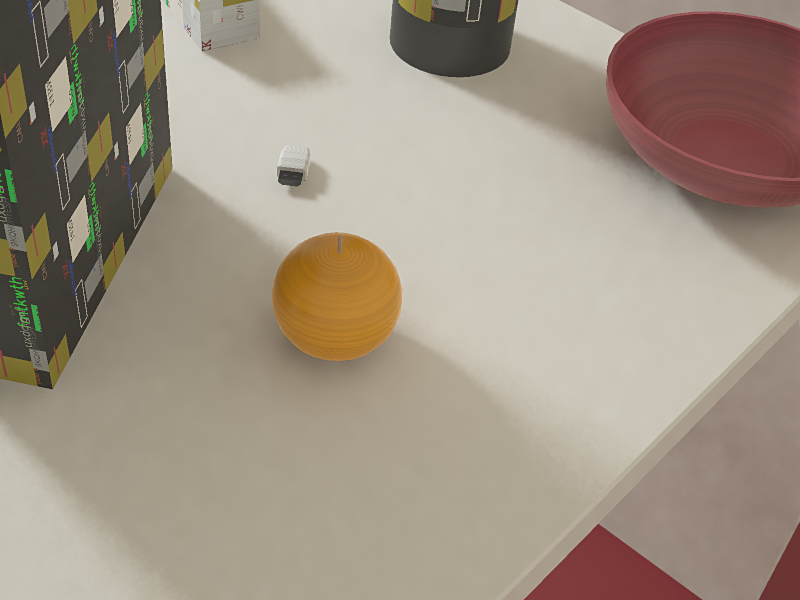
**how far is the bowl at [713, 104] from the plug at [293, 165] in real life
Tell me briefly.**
I get 30.1 centimetres.

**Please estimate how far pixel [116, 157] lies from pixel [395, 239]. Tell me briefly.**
Best guess: 17.1 centimetres.

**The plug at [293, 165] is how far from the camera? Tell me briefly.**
It's 75.1 centimetres away.

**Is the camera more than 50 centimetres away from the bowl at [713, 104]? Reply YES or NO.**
YES

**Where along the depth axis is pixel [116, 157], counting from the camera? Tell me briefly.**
It's roughly 65.1 centimetres from the lens.

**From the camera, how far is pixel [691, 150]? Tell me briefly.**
Around 80.4 centimetres.

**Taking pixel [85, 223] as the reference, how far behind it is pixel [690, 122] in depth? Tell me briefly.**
That's about 20.3 centimetres.

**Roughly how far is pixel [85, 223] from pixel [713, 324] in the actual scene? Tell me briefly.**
It's about 35.1 centimetres.

